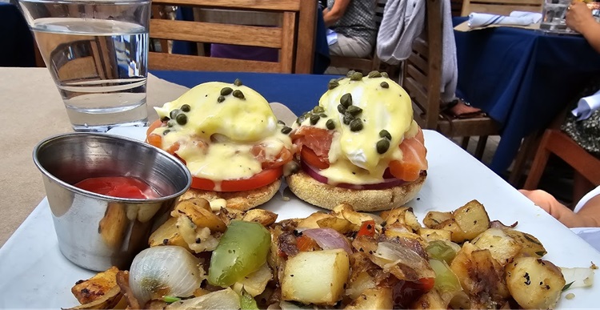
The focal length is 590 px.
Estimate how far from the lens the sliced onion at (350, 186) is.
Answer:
14.7 in
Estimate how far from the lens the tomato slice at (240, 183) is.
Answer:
14.1 in
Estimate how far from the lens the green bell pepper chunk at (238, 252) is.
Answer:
10.6 in
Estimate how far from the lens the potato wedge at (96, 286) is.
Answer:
10.4 in
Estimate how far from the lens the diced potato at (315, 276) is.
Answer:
10.2 in
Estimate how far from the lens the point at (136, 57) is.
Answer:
17.6 in
